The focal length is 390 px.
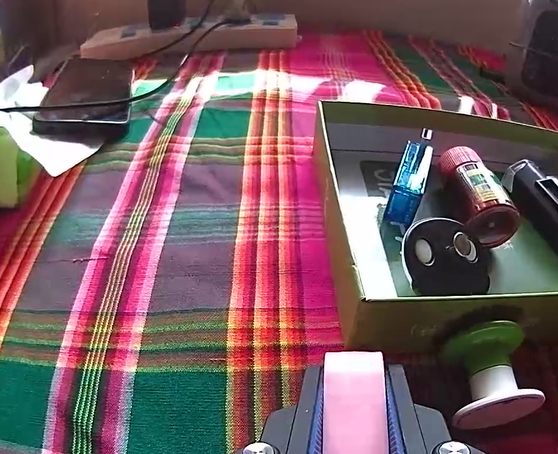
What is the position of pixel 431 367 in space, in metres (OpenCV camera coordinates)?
(0.059, 0.055, 0.137)

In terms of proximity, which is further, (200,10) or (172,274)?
(200,10)

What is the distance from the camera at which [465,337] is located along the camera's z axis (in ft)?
0.389

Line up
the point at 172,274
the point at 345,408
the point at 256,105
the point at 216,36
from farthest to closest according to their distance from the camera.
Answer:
the point at 216,36
the point at 256,105
the point at 172,274
the point at 345,408

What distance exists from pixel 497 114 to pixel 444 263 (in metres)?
0.251

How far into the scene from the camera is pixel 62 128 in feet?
0.786

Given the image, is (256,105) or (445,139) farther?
(256,105)

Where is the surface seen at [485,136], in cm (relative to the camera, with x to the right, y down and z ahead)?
(13.6, -6.5, 23.2)

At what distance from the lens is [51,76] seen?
0.401m

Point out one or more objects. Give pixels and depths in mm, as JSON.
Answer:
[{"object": "flat pink clip", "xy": [354, 432], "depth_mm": 93}, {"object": "red bottle", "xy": [479, 201], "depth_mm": 169}, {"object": "green-topped spool", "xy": [493, 375], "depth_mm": 110}, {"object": "black torch", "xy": [547, 207], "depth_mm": 187}, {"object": "green box", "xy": [510, 310], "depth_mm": 122}]

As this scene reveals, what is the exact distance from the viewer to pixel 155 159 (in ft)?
0.780

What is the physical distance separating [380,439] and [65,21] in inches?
26.41

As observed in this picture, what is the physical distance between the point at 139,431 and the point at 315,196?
146 millimetres

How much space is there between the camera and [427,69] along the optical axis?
39.5 cm

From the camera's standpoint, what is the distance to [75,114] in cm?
24.7

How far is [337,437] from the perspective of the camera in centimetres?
9.2

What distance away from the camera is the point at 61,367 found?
0.454ft

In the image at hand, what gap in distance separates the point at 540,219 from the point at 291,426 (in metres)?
0.194
